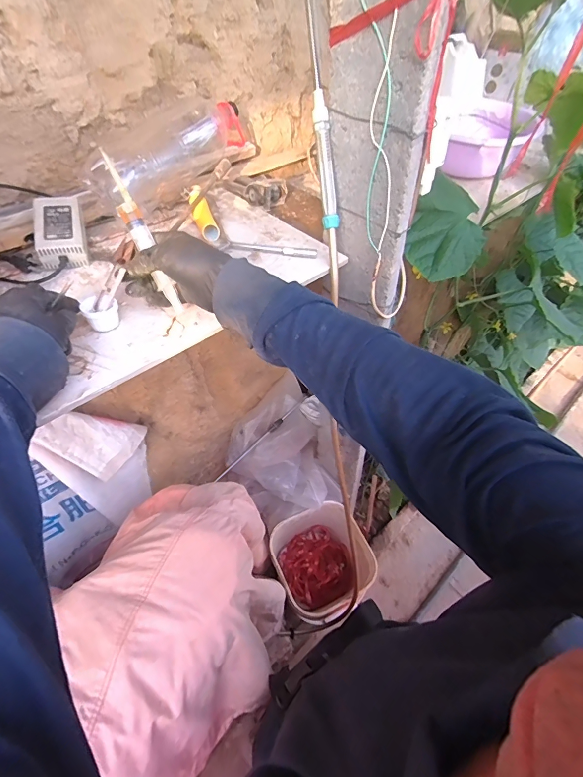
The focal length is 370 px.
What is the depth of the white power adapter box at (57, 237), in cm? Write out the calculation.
Opposite edges: (53, 197), (53, 269)
Actual size ≈ 10.1 cm
Size in the image = 269 - 197 = 72 px
Depth = focal length * actual size / size in the image = 370 * 10.1 / 72 = 51.9 cm
